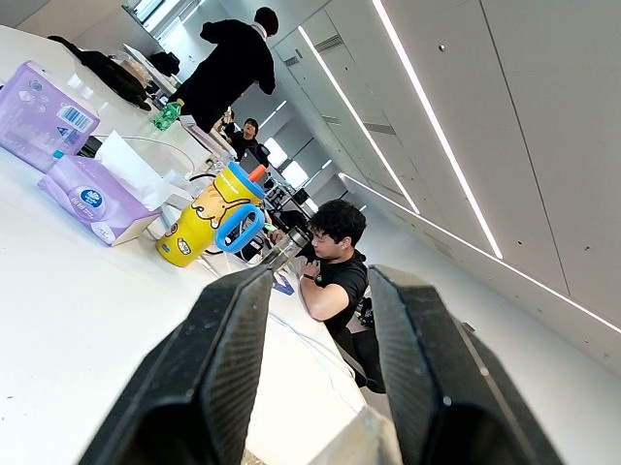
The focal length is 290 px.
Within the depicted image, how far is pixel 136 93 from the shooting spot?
1.127 metres

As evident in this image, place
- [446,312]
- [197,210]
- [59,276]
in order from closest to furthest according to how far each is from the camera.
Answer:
[446,312]
[59,276]
[197,210]

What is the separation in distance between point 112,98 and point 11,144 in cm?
73.8

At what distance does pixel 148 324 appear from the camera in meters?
0.365

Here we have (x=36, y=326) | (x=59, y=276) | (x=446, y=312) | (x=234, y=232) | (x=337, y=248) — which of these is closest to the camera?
(x=446, y=312)

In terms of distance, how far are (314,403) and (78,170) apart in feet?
1.723

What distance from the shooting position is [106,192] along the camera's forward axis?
1.309 feet

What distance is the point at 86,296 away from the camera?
12.66 inches

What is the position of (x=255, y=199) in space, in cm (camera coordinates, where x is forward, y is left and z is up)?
(51.2, 10.6, 9.6)

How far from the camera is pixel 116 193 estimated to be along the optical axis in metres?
0.413

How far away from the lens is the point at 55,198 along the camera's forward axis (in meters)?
0.389

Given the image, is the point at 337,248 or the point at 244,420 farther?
the point at 337,248

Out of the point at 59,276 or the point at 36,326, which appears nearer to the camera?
the point at 36,326

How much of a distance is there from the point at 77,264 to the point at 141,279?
0.273 feet

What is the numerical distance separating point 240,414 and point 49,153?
51.3cm

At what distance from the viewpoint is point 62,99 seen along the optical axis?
1.234ft

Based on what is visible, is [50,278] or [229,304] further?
[50,278]

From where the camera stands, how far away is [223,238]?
513 millimetres

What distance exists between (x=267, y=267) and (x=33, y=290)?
0.313m

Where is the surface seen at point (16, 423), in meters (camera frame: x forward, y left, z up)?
(0.193, 0.203, -0.115)

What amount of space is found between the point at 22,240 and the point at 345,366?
2.523ft

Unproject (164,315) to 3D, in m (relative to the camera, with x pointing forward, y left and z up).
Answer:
(0.401, 0.207, -0.084)

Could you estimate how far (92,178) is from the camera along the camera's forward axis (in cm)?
39.4
